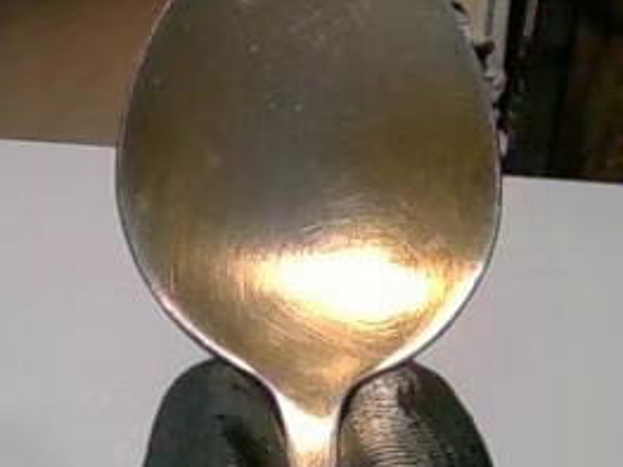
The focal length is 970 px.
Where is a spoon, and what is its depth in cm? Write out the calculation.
Pixel: (309, 186)
Endpoints: (184, 324), (497, 161)
Apparent size = √((497 - 184)² + (324 - 161)²) = 353 px
Real size ≈ 4.0 cm
Distance from the camera = focal length · real size / apparent size = 970 · 4.0 / 353 = 11.0 cm
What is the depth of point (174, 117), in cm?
11.5
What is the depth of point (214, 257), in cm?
11.1
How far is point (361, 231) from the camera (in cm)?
11.1
